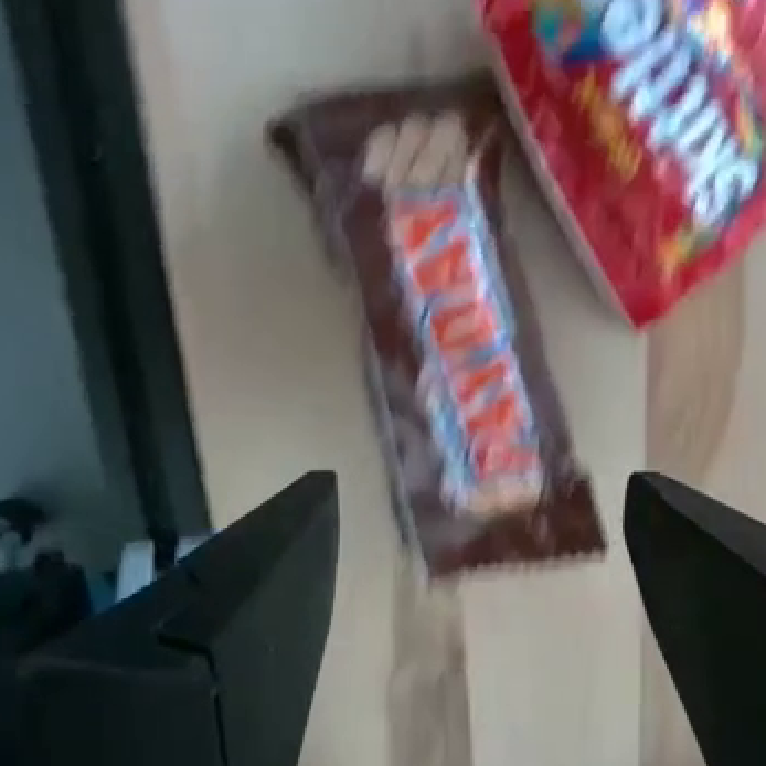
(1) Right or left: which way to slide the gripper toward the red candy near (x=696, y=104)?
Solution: The red candy near (x=696, y=104) is positioned to the gripper's right.
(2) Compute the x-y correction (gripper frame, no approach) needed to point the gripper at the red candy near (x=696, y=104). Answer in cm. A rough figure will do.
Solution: To center the red candy near (x=696, y=104) on the tool axis, the gripper moves 4 cm to the right and 6 cm up.
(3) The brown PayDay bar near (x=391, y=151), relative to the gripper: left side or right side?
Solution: For alignment with the brown PayDay bar near (x=391, y=151), the direction of travel is left.
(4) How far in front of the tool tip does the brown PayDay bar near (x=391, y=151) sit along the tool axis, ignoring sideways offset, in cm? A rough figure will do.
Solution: The along-axis distance from the fingertips to the brown PayDay bar near (x=391, y=151) works out to 4 cm.
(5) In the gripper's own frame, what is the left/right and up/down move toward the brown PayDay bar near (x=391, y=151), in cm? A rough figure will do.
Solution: In the gripper's frame, pointing the fingers straight at the brown PayDay bar near (x=391, y=151) calls for a shift of 2 cm to the left and 5 cm up.
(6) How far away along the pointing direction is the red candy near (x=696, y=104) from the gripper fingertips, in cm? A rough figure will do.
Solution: To be level with the red candy near (x=696, y=104), the gripper must still advance 4 cm.
